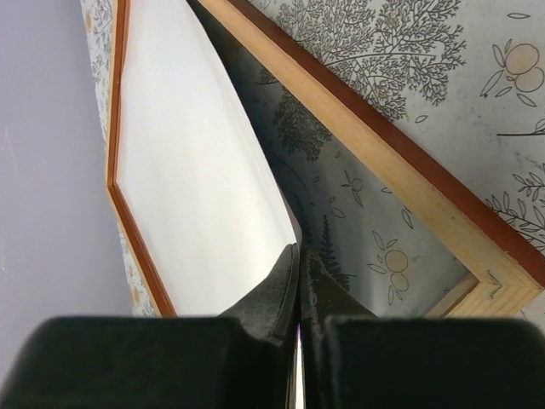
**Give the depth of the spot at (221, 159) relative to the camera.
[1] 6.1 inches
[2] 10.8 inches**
[2] 10.8 inches

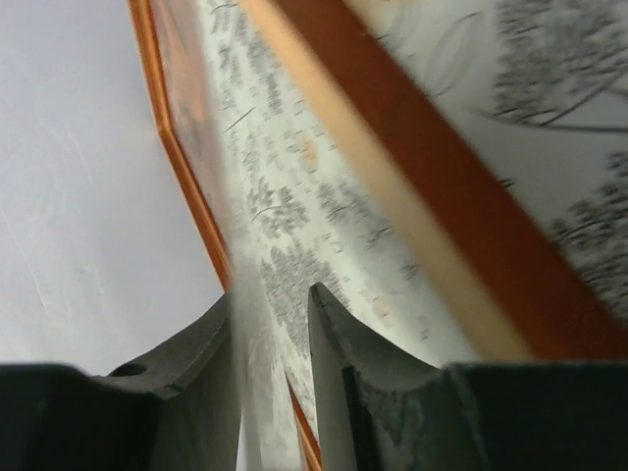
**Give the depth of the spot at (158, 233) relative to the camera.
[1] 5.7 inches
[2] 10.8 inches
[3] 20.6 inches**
[3] 20.6 inches

